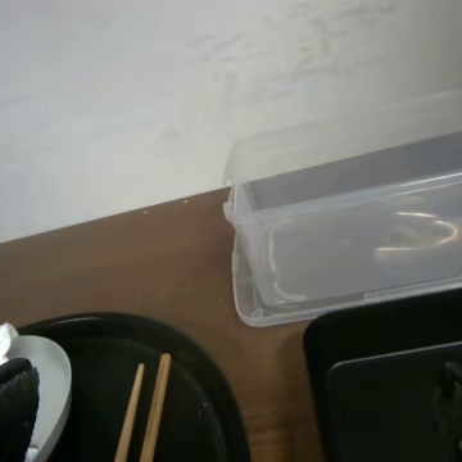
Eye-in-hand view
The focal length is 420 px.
Where does the round black tray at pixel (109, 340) sit, left or right, with respect to the gripper? Tell me briefly.
It's left for the round black tray.
If the hand keeps moving straight where it points, how far until the fingertips are level with the round black tray in centimeters? Tell me briefly.
23.0 cm from the fingertips.
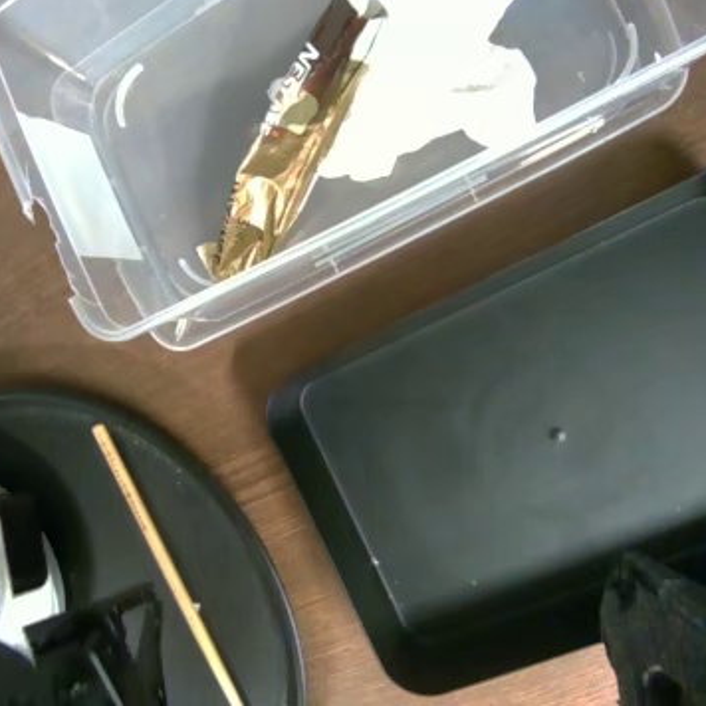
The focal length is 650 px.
Where does the shallow black rectangular tray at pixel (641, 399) sit, left or right, with respect to the gripper? Tell me briefly.
It's right for the shallow black rectangular tray.
If the hand keeps moving straight where it points, how far until the fingertips are level with the shallow black rectangular tray in centimeters? Tell me briefly.
22.2 cm from the fingertips.
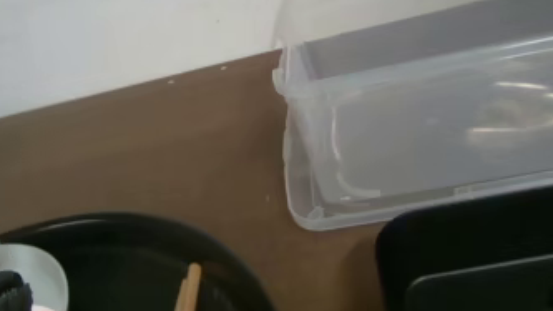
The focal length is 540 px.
Where does the round black tray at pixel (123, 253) sit, left or right, with respect to the gripper? Tell me briefly.
It's left for the round black tray.
If the hand keeps moving straight where it points, how far until the fingertips are level with the round black tray in centimeters? Tell me briefly.
22.6 cm from the fingertips.
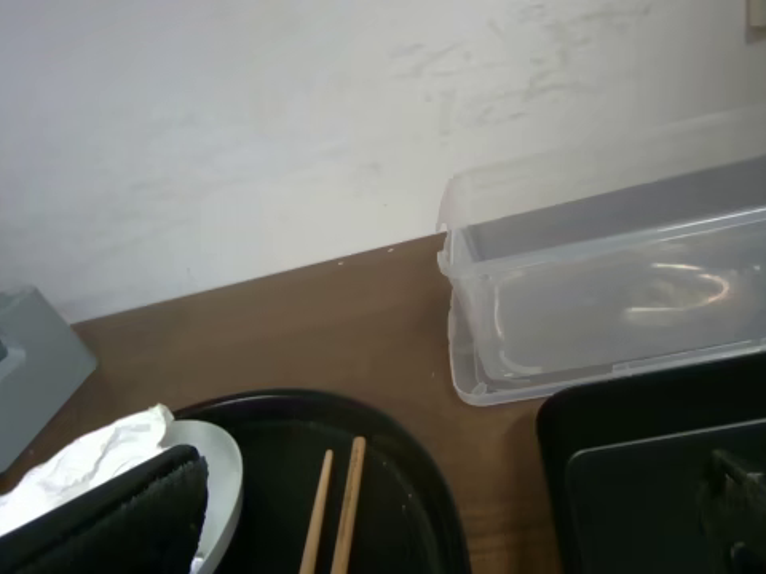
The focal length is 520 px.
Where does the round black tray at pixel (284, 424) sit, left or right, with respect to the gripper? Tell me briefly.
It's left for the round black tray.
If the hand keeps moving straight where it points, how far until the fingertips are level with the round black tray in centimeters? Tell me briefly.
23.2 cm from the fingertips.
